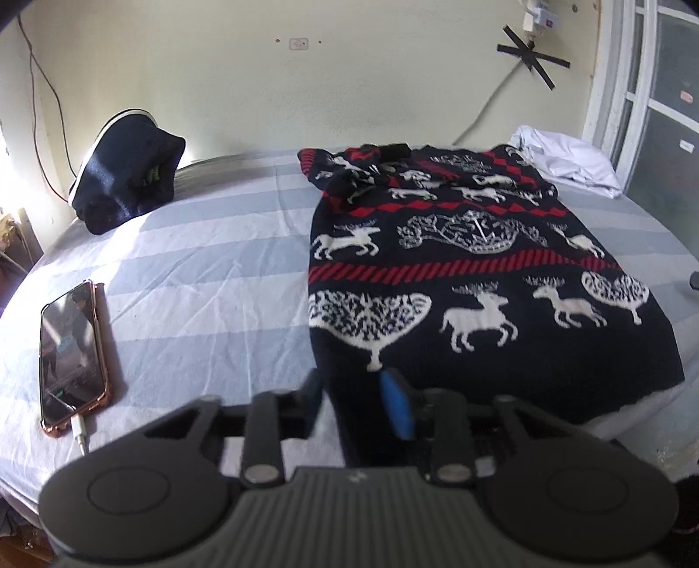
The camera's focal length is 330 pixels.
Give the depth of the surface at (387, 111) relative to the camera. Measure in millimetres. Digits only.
574
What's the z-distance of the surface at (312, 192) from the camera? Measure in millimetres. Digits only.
402
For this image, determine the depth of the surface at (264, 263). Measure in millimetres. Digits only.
287
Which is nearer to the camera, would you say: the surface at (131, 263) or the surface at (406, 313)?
surface at (406, 313)
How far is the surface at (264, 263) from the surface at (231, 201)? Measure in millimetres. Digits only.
157
